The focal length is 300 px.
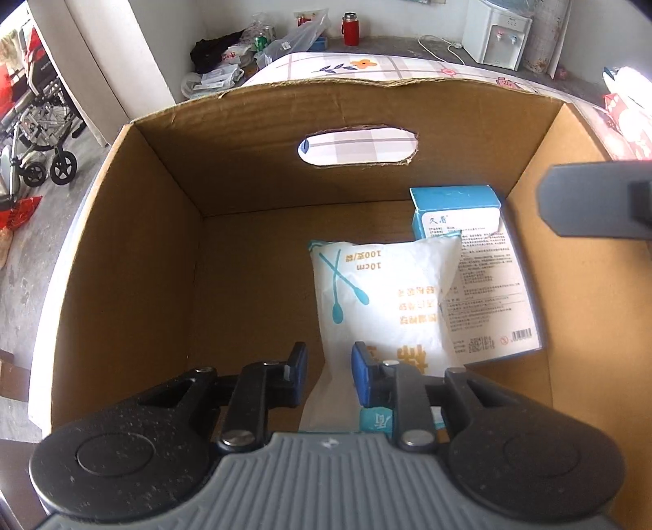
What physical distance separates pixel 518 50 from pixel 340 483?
1847 millimetres

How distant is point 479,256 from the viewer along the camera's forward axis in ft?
0.60

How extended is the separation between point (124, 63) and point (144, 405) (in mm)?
1456

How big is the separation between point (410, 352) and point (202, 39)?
178.3 centimetres

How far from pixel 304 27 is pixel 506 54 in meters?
1.04

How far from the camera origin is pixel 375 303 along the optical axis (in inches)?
5.63

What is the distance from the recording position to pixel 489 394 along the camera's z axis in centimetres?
7.4

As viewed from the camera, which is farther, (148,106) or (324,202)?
(148,106)

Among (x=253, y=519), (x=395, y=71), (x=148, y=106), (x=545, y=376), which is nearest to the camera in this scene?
(x=253, y=519)

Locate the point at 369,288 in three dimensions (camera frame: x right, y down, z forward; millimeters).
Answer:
(20, 5, 145)

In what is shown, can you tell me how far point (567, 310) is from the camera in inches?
5.89

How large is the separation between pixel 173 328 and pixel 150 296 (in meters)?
0.03

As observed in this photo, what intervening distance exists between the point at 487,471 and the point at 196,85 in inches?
62.68

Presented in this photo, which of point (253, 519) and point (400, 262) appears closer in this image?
point (253, 519)

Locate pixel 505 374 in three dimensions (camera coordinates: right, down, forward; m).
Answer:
(0.118, 0.064, 0.172)

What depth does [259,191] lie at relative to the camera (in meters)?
0.22

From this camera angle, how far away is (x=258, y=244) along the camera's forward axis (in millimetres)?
239

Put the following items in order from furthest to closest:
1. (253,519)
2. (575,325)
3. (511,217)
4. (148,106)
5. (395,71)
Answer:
(148,106), (395,71), (511,217), (575,325), (253,519)

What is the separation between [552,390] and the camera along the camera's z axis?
0.16 m

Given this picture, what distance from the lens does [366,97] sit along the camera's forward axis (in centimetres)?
14.9

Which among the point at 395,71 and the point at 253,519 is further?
the point at 395,71

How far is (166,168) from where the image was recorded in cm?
18.7

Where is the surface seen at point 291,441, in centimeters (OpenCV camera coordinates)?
(-0.8, 3.5, 5.9)
